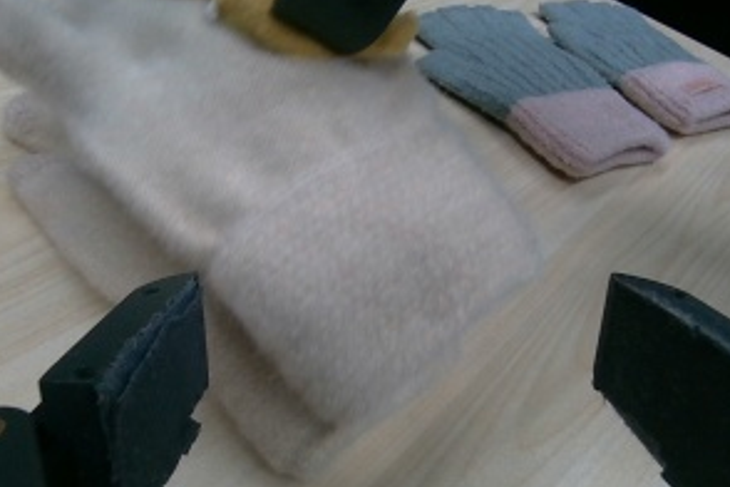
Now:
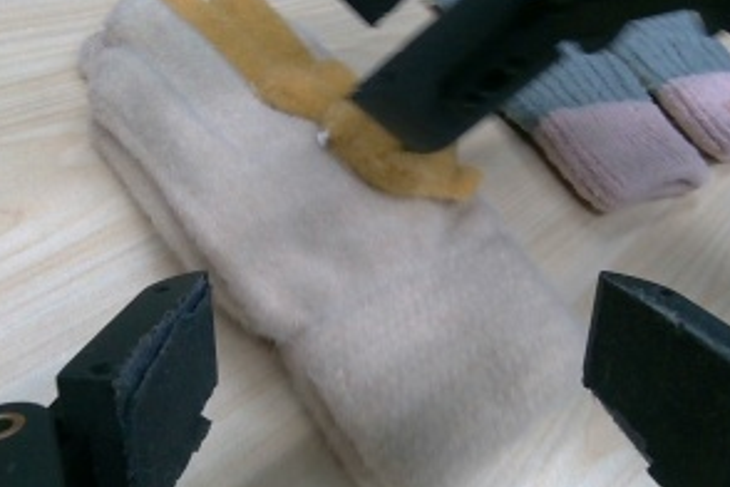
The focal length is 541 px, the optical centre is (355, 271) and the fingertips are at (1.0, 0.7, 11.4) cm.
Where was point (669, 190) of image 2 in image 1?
[634, 156]
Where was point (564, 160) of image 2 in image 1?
[535, 137]
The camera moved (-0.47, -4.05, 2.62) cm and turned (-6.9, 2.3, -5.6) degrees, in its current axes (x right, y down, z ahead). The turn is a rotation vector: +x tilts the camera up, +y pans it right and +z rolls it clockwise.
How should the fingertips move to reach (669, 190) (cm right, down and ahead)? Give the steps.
Match in image 1: (634, 156)
Lens distortion: small
With the camera's turn undone = (634, 156) rotated by (6.9, -2.3, 5.6) degrees = (628, 116)
Shift in y = 116 - 190 = -74 px
Pixels from centre = 116 - 271 = -155 px
Depth = (focal length * move down - pixels from centre * move ahead) / shift = (541 * (-4.05) - (-155) * 2.62) / (-74) = (-2191.05 - (-406.1)) / (-74) = -1784.95 / (-74) = 24.1 cm
Right of the camera = (x - centre x) * depth / focal length = (669 - 355) * 24.1 / 541 = 14.0 cm
Down from the camera = (y - centre y) * depth / focal length = (190 - 271) * 24.1 / 541 = -3.6 cm
Offset = (right, down, depth) - fingertips = (14.0, -3.6, 24.1) - (1.0, 0.7, 11.4) = (13.0, -4.3, 12.7) cm
Between the fingers? no
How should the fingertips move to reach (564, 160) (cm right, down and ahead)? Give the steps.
Match in image 1: (535, 137)
Lens distortion: small
With the camera's turn undone = (535, 137) rotated by (6.9, -2.3, 5.6) degrees = (533, 86)
Shift in y = 86 - 160 = -74 px
Pixels from centre = 86 - 271 = -185 px
Depth = (focal length * move down - pixels from centre * move ahead) / shift = (541 * (-4.05) - (-185) * 2.62) / (-74) = (-2191.05 - (-484.7)) / (-74) = -1706.35 / (-74) = 23.1 cm
Right of the camera = (x - centre x) * depth / focal length = (564 - 355) * 23.1 / 541 = 8.9 cm
Down from the camera = (y - centre y) * depth / focal length = (160 - 271) * 23.1 / 541 = -4.7 cm
Offset = (right, down, depth) - fingertips = (8.9, -4.7, 23.1) - (1.0, 0.7, 11.4) = (7.9, -5.4, 11.7) cm
Between the fingers? no
